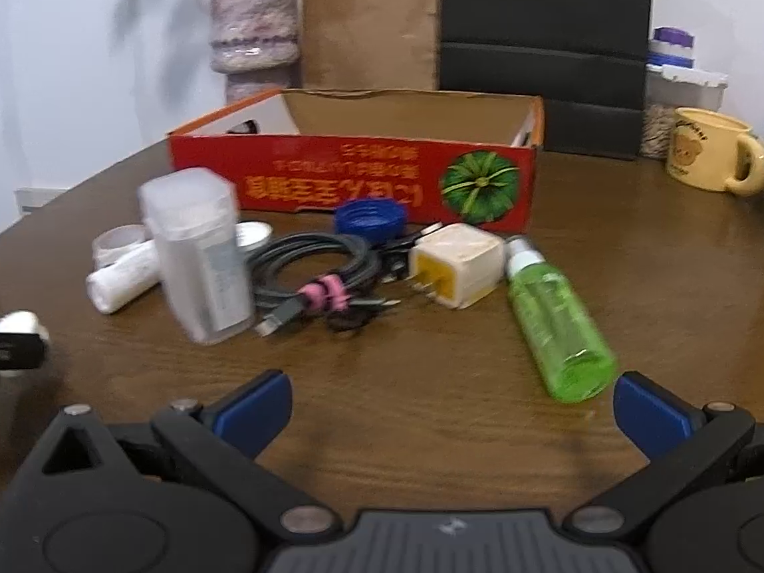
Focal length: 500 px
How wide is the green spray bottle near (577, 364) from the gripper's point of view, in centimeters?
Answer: About 3.5 cm across.
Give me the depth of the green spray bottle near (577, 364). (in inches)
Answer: The green spray bottle near (577, 364) sits about 8.5 in away.
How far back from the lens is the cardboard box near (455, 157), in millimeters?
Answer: Estimated at 363 mm.
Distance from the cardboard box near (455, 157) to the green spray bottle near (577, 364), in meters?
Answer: My estimate is 0.200 m.
